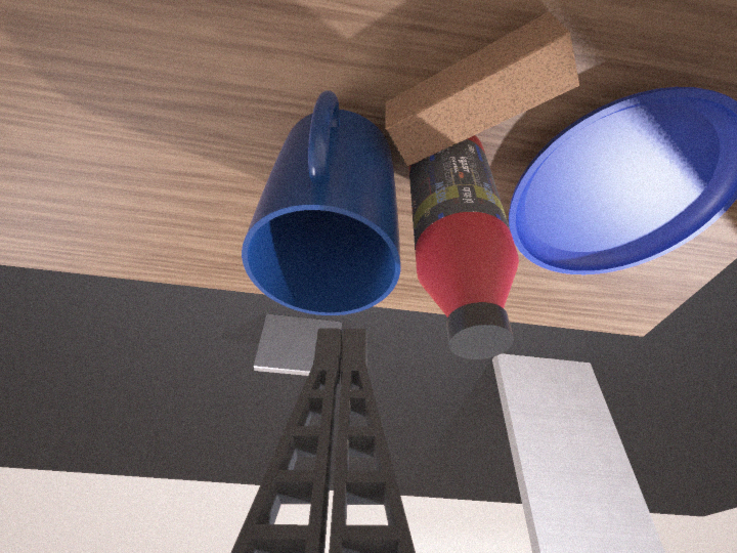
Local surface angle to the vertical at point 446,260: 25 degrees
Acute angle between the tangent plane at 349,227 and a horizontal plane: 87 degrees
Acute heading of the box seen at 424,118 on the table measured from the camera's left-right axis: 30 degrees
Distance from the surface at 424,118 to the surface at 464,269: 4 in
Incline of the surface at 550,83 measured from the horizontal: 0 degrees
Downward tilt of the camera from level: 42 degrees
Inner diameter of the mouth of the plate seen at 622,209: 6 in
